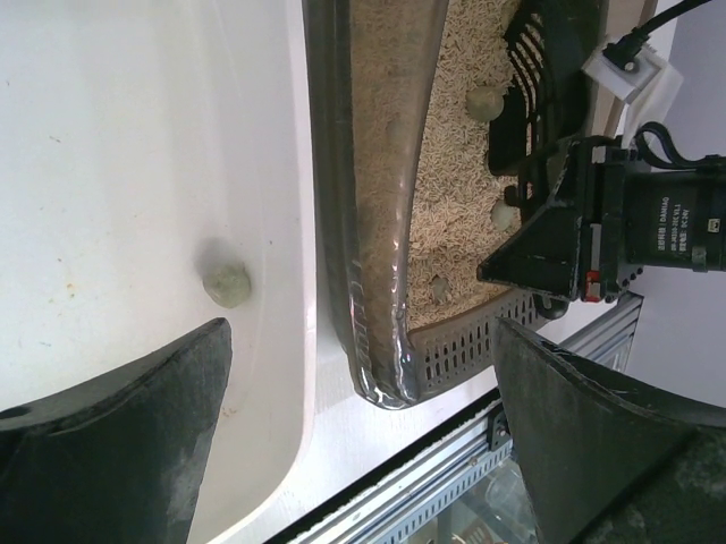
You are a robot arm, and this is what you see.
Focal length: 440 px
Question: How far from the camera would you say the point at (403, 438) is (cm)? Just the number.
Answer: 47.7

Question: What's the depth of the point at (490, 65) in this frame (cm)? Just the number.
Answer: 36.0

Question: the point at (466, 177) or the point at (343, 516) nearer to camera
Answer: point at (466, 177)

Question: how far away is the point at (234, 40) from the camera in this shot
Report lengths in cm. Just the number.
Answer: 22.7

